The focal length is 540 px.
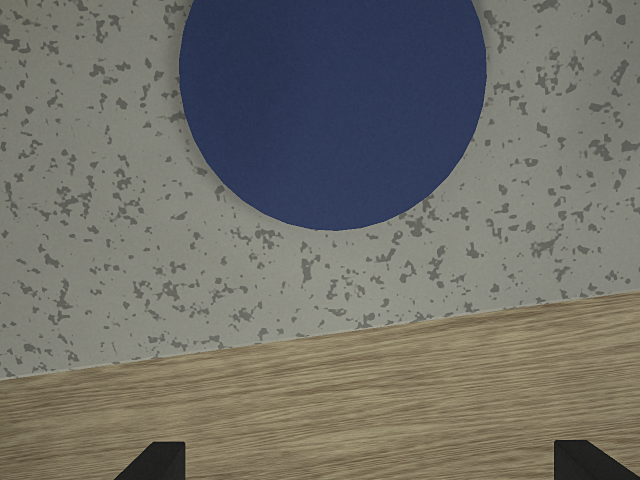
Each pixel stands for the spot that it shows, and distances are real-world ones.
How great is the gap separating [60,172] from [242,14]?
81mm

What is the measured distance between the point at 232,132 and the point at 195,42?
0.096ft

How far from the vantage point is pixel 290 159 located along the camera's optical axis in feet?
0.580

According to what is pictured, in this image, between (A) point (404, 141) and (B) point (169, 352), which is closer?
(A) point (404, 141)

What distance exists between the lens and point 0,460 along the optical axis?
1031mm

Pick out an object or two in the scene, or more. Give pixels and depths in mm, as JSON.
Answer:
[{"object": "coaster", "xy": [332, 102], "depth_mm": 171}]

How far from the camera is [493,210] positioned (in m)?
0.183

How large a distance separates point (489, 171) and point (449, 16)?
0.051 metres

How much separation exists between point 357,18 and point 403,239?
0.073 meters

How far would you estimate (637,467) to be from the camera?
98.8cm

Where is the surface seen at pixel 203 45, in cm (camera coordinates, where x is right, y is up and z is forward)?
(-3.6, 6.0, 16.8)

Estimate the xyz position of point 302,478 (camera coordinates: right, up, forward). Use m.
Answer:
(-0.033, -0.450, 1.019)

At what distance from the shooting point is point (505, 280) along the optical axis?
0.622ft

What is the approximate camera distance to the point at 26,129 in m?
0.181

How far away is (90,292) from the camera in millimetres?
196

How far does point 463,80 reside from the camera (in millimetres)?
168

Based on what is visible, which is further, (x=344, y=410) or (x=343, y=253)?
(x=344, y=410)
